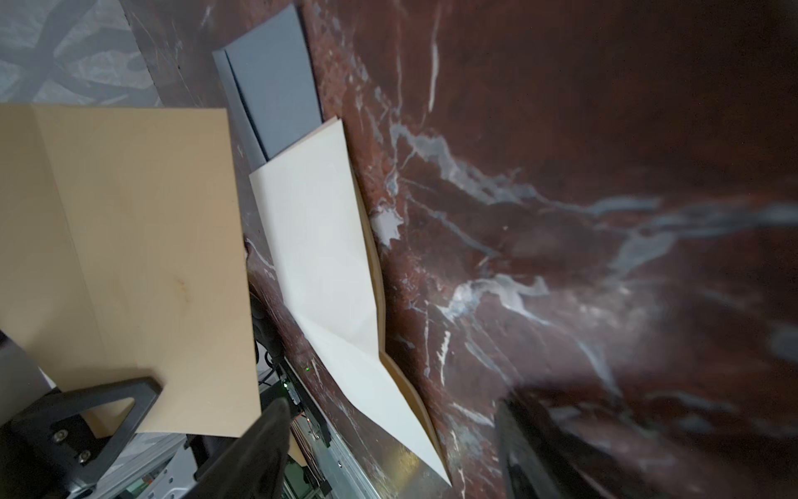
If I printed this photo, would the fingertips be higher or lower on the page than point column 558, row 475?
Higher.
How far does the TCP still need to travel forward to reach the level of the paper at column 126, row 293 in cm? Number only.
9.3
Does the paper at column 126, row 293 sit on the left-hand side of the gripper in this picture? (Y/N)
Y.
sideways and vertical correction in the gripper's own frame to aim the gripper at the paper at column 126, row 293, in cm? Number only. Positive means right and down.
-17.9, 2.0
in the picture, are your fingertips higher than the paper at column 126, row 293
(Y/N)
N.
